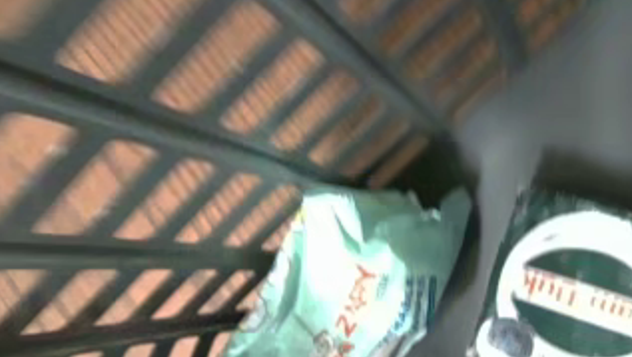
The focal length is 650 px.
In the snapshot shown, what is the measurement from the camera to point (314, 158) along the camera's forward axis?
0.186 meters

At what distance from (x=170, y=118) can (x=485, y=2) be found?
0.306 feet

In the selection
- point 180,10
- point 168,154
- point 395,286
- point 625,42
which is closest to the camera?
point 180,10

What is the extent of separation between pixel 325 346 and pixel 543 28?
12.7cm

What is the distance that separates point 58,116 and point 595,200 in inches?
7.16

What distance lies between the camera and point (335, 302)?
8.03 inches

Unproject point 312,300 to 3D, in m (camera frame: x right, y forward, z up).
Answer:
(-0.001, 0.208, -0.039)

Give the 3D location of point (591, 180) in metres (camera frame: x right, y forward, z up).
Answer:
(0.099, 0.224, -0.001)

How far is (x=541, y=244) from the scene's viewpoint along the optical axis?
208 mm

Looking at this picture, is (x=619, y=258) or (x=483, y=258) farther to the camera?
(x=483, y=258)

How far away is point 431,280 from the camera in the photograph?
20.8 cm

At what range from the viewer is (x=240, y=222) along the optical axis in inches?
7.37

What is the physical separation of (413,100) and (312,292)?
0.068m

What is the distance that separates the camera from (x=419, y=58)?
6.93 inches

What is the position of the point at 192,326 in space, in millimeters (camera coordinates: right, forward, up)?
(-41, 222, -50)

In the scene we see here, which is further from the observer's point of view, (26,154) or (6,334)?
(6,334)

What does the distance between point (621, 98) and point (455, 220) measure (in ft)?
0.241

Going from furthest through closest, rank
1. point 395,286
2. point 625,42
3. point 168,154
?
point 625,42 > point 395,286 > point 168,154

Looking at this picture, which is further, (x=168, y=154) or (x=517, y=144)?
(x=517, y=144)

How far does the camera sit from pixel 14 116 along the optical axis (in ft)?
0.349

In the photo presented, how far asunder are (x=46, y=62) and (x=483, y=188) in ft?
0.563

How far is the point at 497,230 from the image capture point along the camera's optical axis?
0.235 m

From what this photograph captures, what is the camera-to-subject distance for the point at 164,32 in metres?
0.112
